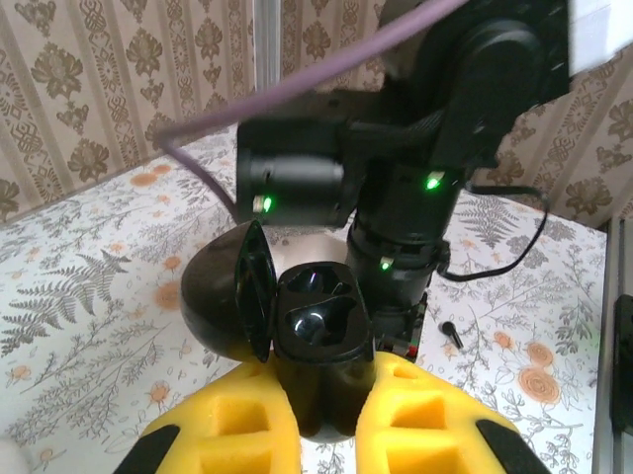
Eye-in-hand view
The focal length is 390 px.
Which one is more distant from the lens: the spot at (384, 340) or the glossy black charging case @ (322, 326)? Reply in plain English. The spot at (384, 340), by depth.
Give me the depth of the spot at (128, 286). Report lengths in millimetres. Reply in plain English. The camera is 446 mm from the spot at (128, 286).
How long would a straight line from the spot at (92, 20) to the glossy black charging case @ (322, 326) be, in millimetres? Reply in plain English. Roughly 646 mm.
